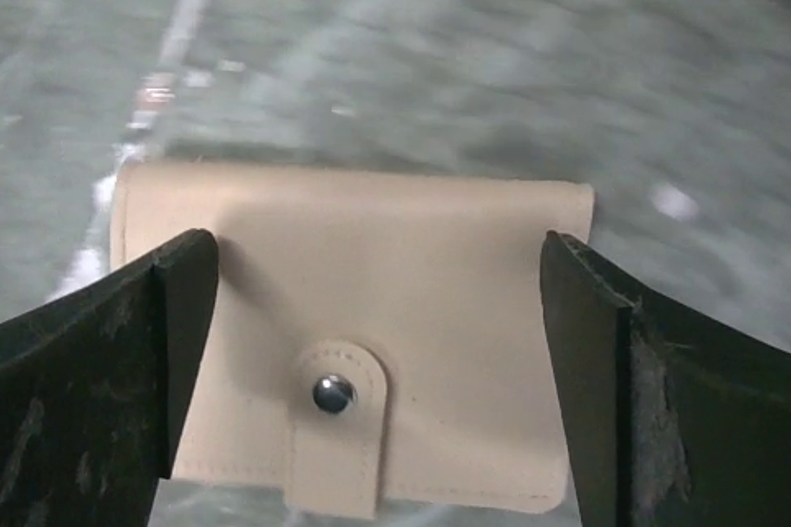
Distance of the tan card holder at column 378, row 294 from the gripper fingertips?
It's 0.6 in.
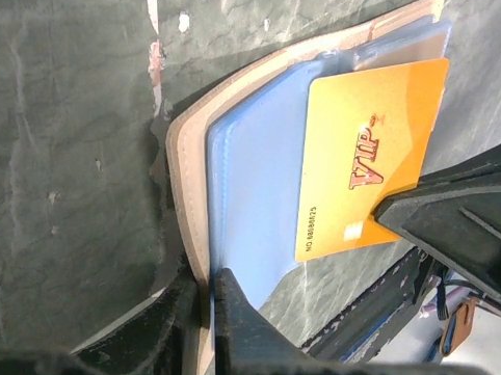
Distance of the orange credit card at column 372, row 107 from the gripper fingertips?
It's 3.3 in.
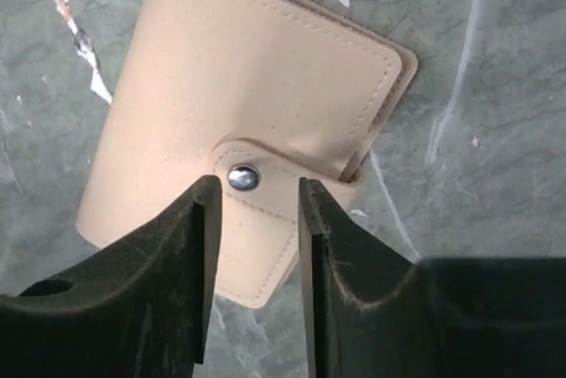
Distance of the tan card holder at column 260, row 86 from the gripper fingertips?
It's 1.2 in.
